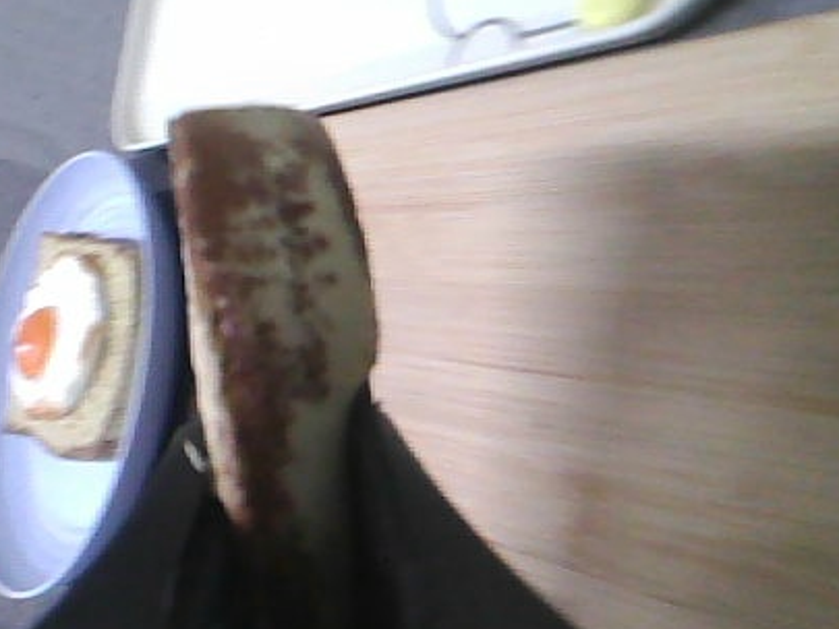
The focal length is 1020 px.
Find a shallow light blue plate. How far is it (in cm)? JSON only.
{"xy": [42, 512], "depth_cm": 53.3}
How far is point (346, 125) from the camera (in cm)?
36.5
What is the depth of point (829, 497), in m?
0.20
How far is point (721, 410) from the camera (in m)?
0.22
